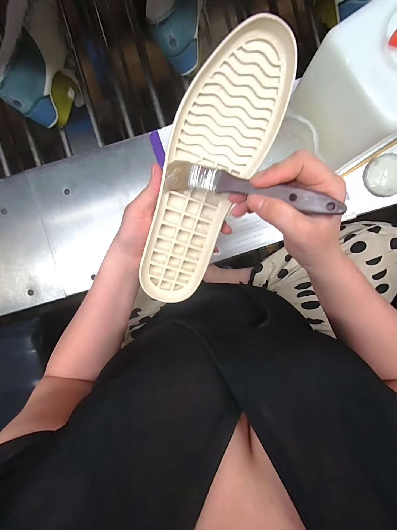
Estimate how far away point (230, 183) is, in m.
0.223
